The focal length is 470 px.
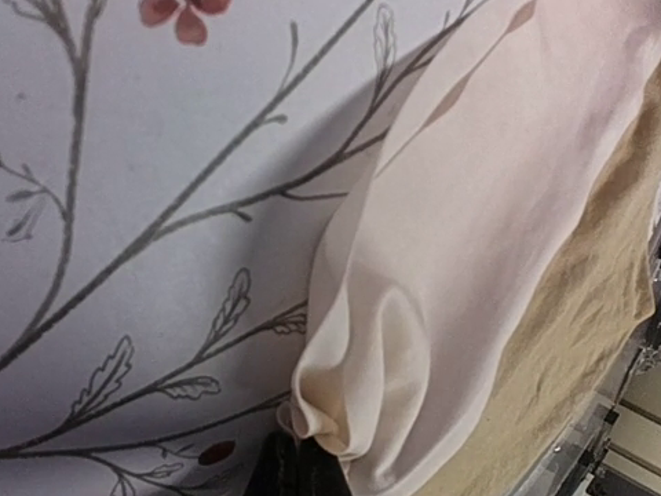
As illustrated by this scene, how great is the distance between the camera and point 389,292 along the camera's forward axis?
0.105 meters

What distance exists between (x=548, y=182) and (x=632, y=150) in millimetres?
90

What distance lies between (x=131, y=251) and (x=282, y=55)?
0.036m

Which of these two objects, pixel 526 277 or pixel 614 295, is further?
pixel 614 295

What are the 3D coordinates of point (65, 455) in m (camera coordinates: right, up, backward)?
(-0.042, -0.035, -0.063)

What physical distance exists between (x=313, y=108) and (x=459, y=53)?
0.137 ft

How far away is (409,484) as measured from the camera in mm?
139

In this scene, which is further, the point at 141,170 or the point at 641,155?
the point at 641,155

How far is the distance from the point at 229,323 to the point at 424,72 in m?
0.060

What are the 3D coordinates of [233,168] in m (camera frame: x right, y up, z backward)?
(-0.014, 0.011, -0.066)

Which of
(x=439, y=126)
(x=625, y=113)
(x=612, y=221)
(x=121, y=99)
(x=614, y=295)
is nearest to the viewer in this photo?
(x=121, y=99)

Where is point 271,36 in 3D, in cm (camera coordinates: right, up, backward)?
(-0.8, 3.0, -6.2)

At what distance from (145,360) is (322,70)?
0.175 ft

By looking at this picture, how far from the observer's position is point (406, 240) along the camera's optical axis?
104 mm

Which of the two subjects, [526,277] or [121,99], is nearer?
[121,99]

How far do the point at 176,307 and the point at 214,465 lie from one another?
0.129 ft

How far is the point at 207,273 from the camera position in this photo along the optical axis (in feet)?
0.228

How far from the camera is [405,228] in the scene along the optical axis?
0.102 meters

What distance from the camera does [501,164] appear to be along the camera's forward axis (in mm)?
121

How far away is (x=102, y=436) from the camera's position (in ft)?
0.218

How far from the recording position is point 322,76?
0.071 meters

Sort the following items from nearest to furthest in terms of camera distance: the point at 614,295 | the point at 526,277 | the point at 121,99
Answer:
the point at 121,99 < the point at 526,277 < the point at 614,295

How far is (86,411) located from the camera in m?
0.063
